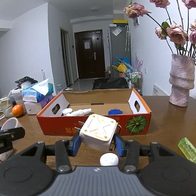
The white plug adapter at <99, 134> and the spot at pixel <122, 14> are thirteen feet apart.
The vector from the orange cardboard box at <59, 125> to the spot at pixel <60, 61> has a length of ten feet.
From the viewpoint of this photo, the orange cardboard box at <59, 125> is one foot away.
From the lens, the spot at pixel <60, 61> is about ten feet away.
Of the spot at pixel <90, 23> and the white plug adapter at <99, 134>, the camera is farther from the spot at pixel <90, 23>.
